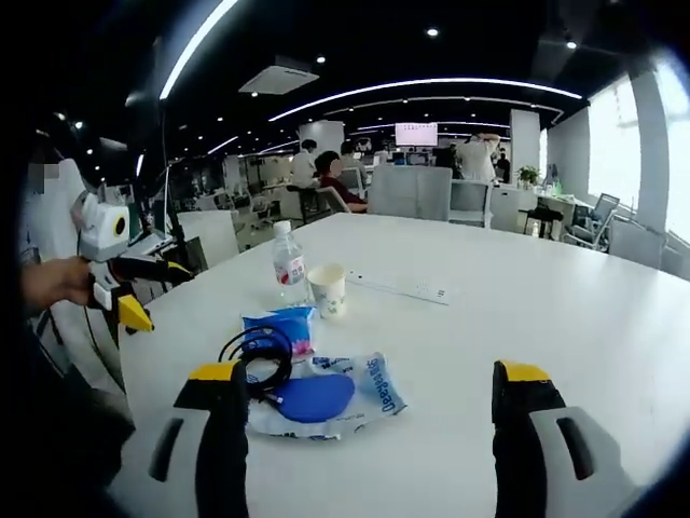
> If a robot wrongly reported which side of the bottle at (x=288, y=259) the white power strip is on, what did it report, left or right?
left
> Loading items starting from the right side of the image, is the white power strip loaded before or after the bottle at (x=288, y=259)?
before
